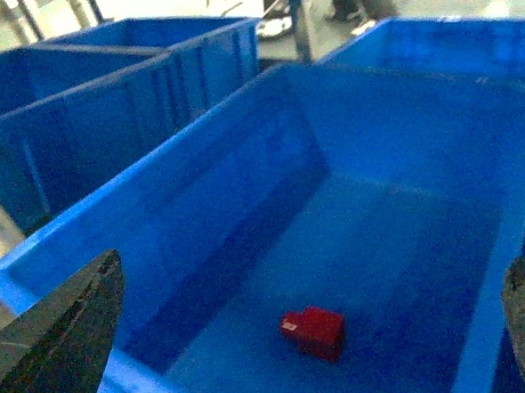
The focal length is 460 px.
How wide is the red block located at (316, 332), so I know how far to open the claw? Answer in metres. 0.060
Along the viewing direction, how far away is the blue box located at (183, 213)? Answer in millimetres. 485
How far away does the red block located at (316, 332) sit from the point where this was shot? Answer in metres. 0.413
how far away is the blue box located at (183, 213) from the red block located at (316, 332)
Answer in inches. 7.2
